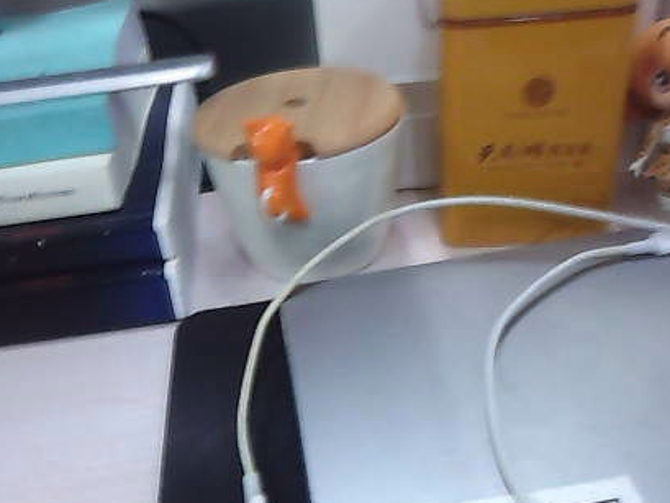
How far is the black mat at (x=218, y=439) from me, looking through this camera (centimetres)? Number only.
28.7
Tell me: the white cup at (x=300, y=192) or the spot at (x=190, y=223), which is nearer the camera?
white cup at (x=300, y=192)
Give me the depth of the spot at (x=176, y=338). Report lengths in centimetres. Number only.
34.7
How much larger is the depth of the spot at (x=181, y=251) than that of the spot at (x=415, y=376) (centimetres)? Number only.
9.1
